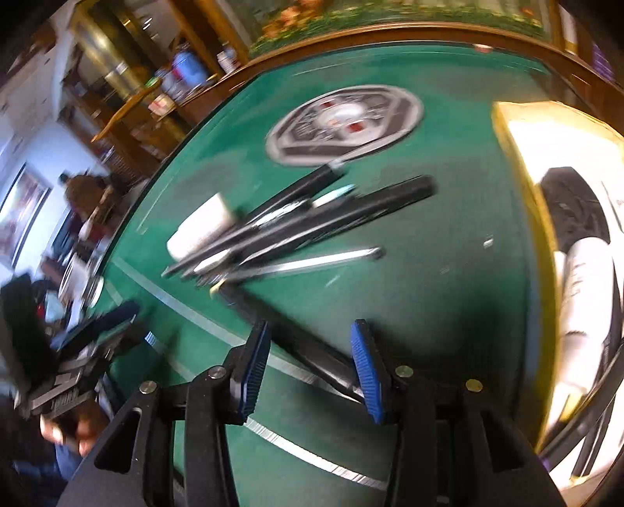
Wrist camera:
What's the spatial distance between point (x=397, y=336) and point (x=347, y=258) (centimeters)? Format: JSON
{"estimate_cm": 5.8}
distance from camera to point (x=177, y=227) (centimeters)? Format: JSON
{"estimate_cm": 26.4}
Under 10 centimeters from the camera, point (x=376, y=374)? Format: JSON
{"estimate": true}
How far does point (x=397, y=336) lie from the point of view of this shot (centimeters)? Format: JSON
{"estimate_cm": 11.8}
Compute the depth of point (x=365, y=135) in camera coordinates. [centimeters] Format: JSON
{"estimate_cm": 21.0}
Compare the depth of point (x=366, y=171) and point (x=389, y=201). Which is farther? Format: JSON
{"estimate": "point (x=366, y=171)"}
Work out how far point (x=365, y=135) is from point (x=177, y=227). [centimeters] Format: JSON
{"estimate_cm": 24.2}
